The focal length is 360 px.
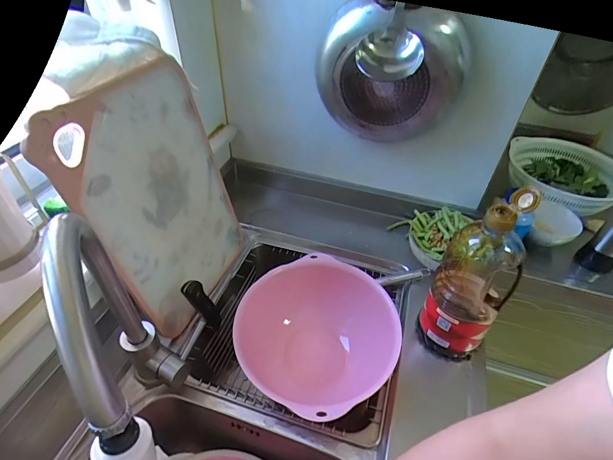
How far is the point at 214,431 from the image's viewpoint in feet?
1.818

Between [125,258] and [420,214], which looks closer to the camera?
[125,258]

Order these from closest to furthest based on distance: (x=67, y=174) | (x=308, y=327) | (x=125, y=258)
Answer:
1. (x=67, y=174)
2. (x=125, y=258)
3. (x=308, y=327)

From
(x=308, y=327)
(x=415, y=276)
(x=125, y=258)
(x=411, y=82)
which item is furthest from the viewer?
(x=415, y=276)

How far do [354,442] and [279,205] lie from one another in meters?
0.513

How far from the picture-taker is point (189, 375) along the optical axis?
553mm

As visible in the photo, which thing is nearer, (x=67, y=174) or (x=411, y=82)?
(x=67, y=174)

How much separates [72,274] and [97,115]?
0.841 ft

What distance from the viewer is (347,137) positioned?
2.271 feet

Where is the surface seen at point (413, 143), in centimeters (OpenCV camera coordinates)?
(19.5, -15.8, 65.9)

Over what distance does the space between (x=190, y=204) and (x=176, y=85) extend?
0.574 ft

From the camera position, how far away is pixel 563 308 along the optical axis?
29.67 inches

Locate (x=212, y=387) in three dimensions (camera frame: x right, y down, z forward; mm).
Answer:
(-140, 235, 539)

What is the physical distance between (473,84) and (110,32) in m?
0.497

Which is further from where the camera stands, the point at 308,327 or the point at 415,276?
the point at 415,276

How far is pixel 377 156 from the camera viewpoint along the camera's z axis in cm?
71.0

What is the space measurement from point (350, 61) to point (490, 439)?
508mm

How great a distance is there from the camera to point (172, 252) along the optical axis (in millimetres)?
551

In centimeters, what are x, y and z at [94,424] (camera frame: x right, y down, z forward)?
(-13.9, 12.8, 23.8)

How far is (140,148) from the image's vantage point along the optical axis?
0.479m

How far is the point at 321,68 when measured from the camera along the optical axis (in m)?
0.622

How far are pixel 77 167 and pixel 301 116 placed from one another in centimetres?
47.9

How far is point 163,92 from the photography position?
1.645ft
